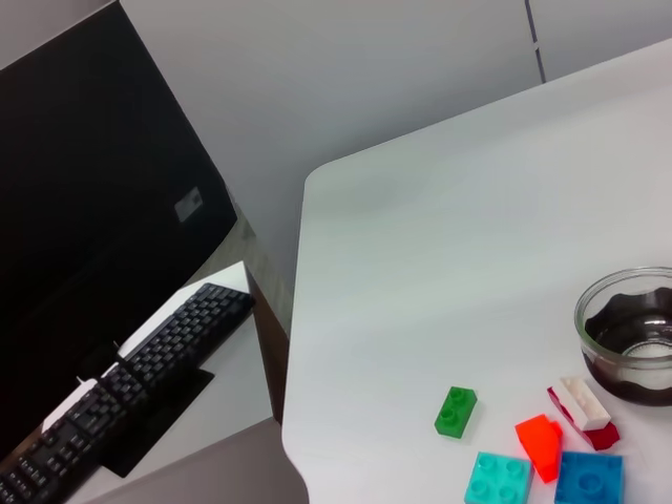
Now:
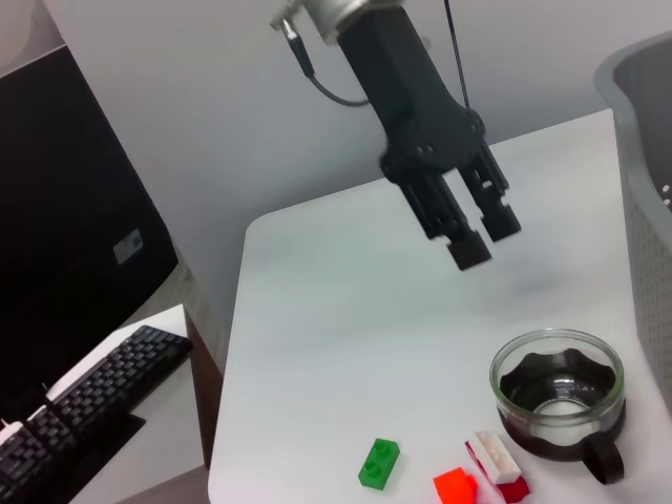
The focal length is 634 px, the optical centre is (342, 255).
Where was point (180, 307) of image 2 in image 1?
[240, 264]
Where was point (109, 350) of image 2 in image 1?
[175, 308]
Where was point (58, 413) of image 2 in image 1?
[130, 369]
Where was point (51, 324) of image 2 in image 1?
[119, 284]
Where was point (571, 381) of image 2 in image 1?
[662, 322]
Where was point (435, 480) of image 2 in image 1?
[516, 427]
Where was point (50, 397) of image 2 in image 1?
[122, 354]
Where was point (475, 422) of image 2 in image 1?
[558, 368]
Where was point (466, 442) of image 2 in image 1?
[549, 388]
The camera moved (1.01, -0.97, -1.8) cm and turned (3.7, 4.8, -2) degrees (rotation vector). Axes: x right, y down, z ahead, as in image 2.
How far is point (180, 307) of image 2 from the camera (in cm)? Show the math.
Same point in image 1: (240, 264)
Lens distortion: small
With the camera's turn undone = (240, 264) rotated by (-3.7, -4.8, 2) degrees = (183, 301)
Parallax in y = 301 − 307 = -6 px, too small to triangulate
Estimated depth ≈ 105.6 cm
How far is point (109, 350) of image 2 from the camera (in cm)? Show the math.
Same point in image 1: (175, 308)
Lens distortion: small
With the camera's turn undone = (175, 308) rotated by (-3.7, -4.8, 2) degrees = (113, 344)
Parallax in y = 344 − 350 = -6 px, too small to triangulate
Estimated depth ≈ 97.8 cm
